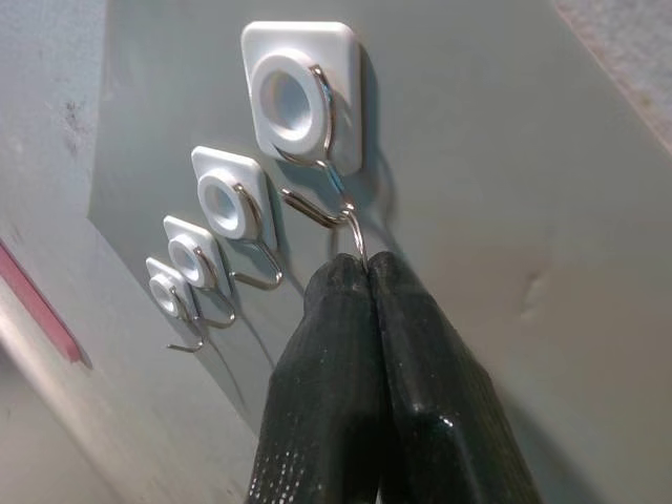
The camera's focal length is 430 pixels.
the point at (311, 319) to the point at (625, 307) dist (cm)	8
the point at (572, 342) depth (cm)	11
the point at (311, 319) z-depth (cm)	7
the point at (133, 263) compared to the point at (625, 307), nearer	point at (625, 307)
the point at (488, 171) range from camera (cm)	10
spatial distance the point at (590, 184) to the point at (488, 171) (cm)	2
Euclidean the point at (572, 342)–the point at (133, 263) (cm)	28
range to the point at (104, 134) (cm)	23
